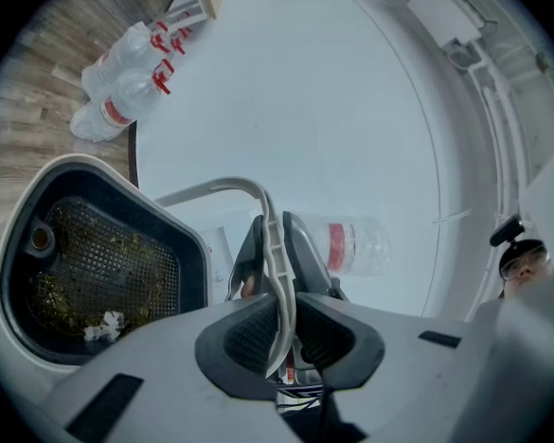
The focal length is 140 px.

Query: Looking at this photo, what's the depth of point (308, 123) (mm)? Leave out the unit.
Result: 645
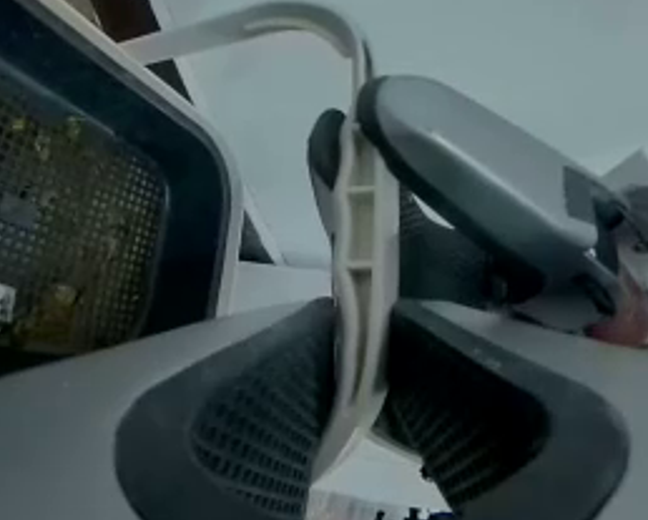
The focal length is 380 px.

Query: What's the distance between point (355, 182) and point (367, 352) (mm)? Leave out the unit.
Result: 49
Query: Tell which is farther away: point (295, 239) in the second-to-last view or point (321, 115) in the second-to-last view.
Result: point (321, 115) in the second-to-last view
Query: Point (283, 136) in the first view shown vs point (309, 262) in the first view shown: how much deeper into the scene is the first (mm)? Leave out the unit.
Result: 530
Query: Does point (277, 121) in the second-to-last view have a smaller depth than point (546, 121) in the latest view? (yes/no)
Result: No
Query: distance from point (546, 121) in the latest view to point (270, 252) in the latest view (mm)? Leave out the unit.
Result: 438
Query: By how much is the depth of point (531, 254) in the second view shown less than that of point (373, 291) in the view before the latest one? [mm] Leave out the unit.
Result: 449
